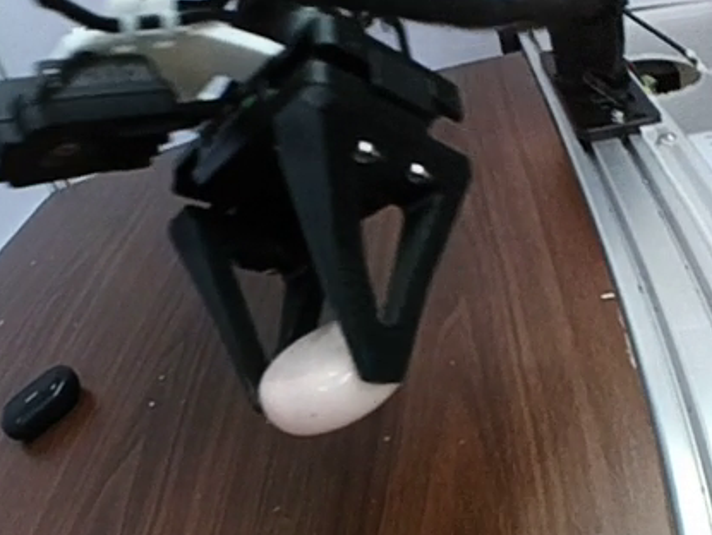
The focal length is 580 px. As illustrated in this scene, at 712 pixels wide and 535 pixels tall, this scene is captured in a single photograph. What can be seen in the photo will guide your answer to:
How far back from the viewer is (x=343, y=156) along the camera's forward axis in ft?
0.506

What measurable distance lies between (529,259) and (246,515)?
20.9 cm

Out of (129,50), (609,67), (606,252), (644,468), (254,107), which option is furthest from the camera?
(609,67)

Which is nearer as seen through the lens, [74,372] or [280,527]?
[280,527]

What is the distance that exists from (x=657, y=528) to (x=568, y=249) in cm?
17.7

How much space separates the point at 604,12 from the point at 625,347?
281 millimetres

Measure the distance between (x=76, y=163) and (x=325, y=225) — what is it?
0.243ft

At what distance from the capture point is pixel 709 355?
0.230 metres

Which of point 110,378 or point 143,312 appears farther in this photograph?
point 143,312

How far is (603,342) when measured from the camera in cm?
26.1

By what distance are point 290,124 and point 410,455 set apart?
0.161m

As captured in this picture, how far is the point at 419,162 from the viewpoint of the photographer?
0.172 m

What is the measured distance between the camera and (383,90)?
0.168m

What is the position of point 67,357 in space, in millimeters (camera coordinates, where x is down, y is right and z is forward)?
(70, -227, 413)

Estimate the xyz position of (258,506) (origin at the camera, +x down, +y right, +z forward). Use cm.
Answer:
(11.2, -4.5, 25.2)

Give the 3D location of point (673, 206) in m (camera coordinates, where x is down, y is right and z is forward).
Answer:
(-0.038, 0.194, 0.317)

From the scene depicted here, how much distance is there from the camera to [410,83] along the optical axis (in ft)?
0.575

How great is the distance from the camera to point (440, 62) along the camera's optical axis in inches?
26.60

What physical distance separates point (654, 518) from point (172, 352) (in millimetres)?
304

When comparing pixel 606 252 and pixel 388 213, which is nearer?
pixel 606 252

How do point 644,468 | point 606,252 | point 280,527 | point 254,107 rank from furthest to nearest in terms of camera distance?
1. point 606,252
2. point 280,527
3. point 644,468
4. point 254,107

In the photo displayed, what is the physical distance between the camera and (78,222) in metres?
0.647

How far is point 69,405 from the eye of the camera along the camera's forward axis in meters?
0.354
